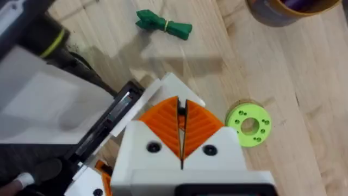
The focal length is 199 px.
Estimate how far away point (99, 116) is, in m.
0.187
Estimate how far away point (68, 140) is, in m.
0.168
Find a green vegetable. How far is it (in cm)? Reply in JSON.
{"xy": [162, 24], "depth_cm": 34.1}
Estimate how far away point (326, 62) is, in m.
0.398
